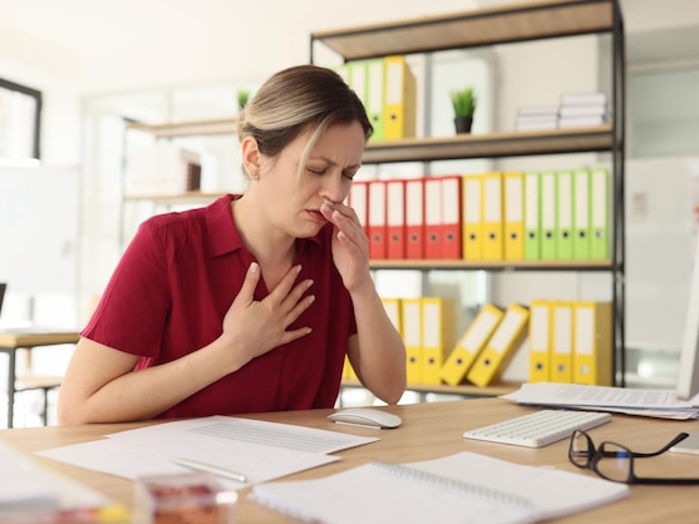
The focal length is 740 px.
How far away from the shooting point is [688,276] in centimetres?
380

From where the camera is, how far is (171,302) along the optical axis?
134 centimetres

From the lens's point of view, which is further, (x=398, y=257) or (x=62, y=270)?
(x=62, y=270)

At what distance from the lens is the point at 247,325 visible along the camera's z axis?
4.13ft

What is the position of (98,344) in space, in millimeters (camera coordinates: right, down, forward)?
(-413, 135, 1224)

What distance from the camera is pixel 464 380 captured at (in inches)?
114

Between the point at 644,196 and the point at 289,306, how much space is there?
311 cm

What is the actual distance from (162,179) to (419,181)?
2.15 m

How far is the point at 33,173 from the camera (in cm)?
548

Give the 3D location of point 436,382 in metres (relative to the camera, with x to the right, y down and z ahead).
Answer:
(0.34, 0.47, 2.88)

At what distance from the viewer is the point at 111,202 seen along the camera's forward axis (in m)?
5.86

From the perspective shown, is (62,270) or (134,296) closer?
(134,296)

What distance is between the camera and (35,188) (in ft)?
18.1

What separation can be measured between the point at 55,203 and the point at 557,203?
411 centimetres

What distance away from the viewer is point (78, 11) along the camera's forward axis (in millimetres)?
4981

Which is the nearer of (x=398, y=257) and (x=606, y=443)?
(x=606, y=443)

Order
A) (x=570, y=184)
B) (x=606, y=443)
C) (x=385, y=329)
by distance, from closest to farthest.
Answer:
(x=606, y=443), (x=385, y=329), (x=570, y=184)

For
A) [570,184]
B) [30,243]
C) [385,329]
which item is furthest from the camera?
[30,243]

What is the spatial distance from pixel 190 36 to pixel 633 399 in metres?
4.79

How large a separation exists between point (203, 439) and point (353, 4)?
4198 millimetres

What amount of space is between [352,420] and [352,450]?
0.69 ft

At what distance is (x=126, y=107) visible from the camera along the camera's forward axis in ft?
19.4

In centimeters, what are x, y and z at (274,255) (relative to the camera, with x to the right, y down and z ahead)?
(-15, -1, 148)
